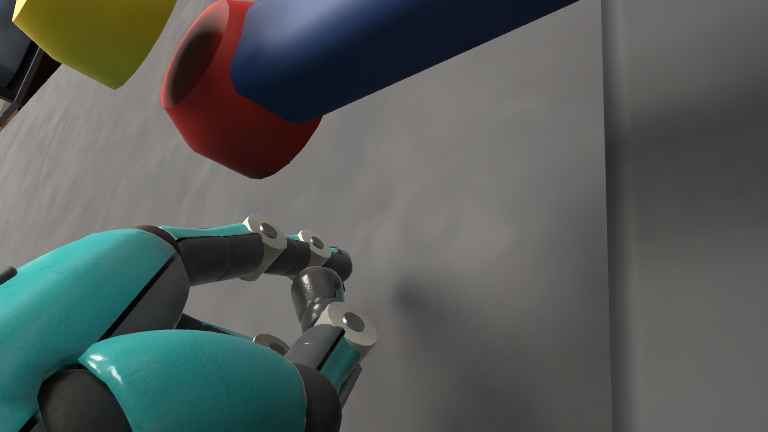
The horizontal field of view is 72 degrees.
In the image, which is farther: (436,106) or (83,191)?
(83,191)

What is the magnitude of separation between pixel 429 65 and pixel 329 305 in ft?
0.160

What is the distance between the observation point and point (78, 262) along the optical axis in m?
0.067

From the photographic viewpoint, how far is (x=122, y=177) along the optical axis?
35.7 centimetres

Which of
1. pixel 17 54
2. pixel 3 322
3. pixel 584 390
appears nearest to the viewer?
pixel 3 322

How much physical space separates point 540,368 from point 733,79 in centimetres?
6.4

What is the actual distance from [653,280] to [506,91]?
86 millimetres

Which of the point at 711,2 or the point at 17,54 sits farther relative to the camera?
the point at 17,54

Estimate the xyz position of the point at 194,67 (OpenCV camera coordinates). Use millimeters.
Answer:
(-28, -22, 80)

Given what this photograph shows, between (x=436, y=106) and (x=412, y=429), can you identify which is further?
(x=436, y=106)

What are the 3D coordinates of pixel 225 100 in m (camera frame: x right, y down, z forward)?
(-0.023, -0.017, 0.079)

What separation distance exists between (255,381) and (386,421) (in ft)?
0.251

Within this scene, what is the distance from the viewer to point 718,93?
7.1 cm

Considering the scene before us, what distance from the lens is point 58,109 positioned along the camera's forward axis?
2.088ft

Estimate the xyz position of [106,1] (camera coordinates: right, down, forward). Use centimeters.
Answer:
(-3.5, -2.7, 6.7)

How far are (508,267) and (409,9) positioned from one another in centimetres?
7.8

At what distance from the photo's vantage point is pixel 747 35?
0.233 ft

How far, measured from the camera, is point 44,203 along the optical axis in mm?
497

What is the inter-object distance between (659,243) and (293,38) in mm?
54

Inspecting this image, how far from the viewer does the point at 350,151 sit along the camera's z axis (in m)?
0.184

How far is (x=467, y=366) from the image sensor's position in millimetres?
121

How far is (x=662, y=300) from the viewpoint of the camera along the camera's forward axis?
0.066 metres

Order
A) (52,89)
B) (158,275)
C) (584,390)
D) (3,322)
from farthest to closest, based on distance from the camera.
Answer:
(52,89) → (584,390) → (158,275) → (3,322)
